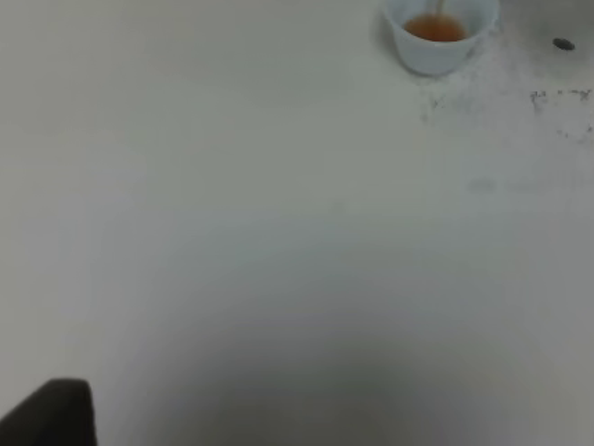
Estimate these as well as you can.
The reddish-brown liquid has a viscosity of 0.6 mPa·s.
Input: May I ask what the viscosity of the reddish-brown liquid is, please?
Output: 0.6 mPa·s
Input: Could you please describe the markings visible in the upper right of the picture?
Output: Dark specks and scuffs
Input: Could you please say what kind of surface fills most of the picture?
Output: It is a smooth, pale white or grey surface.
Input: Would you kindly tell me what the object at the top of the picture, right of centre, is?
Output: A small, pale cup
Input: The white counter at (227, 211) is how far from the camera?
Output: ~40.2 cm
